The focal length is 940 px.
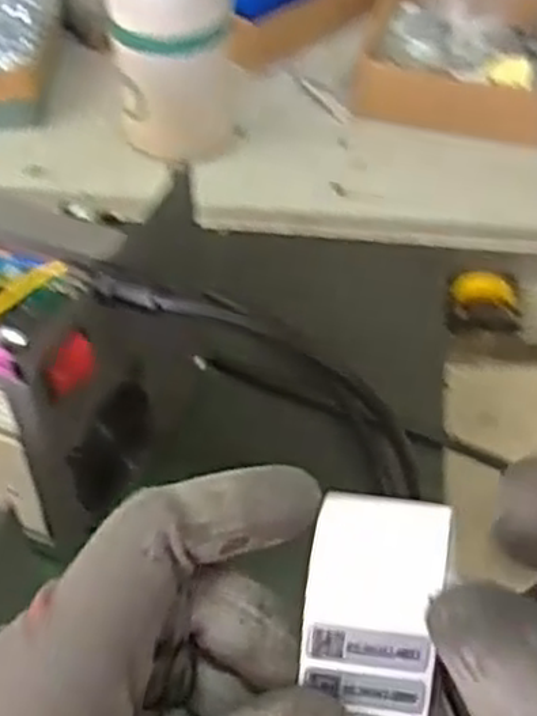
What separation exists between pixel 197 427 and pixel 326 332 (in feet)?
0.535

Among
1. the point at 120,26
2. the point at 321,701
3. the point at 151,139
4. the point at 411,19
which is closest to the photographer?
the point at 321,701

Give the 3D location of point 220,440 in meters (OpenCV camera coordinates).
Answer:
(-0.029, 0.050, 0.578)

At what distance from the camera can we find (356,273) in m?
0.705

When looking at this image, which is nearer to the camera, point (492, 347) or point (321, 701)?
point (321, 701)

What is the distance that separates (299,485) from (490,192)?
1.913 ft

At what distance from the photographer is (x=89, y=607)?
0.199m

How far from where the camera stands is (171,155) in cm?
76.9

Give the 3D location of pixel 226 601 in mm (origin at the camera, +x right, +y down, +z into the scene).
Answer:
(-10, 57, 223)

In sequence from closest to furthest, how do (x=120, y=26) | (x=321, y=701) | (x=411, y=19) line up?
1. (x=321, y=701)
2. (x=120, y=26)
3. (x=411, y=19)

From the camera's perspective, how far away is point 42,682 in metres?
0.193

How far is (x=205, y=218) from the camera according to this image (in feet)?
2.390

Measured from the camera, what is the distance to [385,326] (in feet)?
2.278

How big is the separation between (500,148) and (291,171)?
0.590ft

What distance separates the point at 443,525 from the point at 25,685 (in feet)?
0.313

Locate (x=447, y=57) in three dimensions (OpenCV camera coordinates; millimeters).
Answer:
(159, -266, 822)

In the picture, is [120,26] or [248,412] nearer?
[248,412]

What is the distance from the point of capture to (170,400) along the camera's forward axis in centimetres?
57.0

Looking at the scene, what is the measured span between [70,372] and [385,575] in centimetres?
23.5

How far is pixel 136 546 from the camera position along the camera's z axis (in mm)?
204

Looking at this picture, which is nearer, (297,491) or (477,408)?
(297,491)

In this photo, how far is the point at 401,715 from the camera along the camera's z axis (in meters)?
0.217

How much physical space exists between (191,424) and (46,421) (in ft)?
0.508
